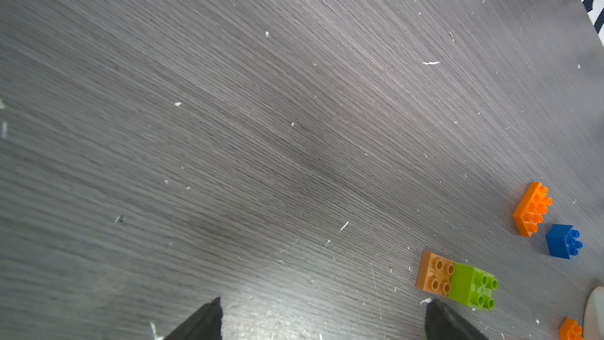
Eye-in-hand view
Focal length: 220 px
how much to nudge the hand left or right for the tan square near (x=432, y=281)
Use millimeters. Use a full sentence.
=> Lining my fingers up with the tan square near (x=432, y=281) takes a sideways move of 99 mm to the right.
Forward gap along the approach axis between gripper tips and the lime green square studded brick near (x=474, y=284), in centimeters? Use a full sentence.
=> The gripper's remaining advance to be level with the lime green square studded brick near (x=474, y=284) is 7.6 cm.
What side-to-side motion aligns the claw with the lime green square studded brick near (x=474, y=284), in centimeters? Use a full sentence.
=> To line the gripper up with the lime green square studded brick near (x=474, y=284), it needs to move 13.6 cm to the right.
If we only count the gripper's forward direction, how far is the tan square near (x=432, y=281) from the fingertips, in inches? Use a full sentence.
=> Counting only the direction the gripper points, the tan square near (x=432, y=281) is ahead of the jaw tips by 3.0 in.
